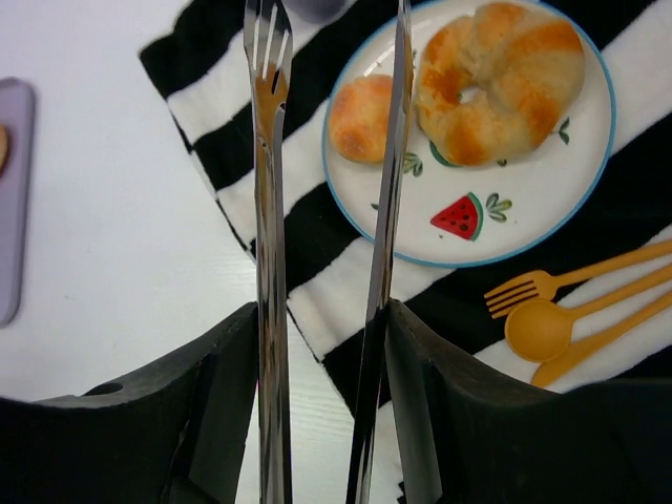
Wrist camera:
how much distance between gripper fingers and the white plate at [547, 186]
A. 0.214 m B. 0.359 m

A

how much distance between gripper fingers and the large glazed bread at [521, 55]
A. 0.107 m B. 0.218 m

B

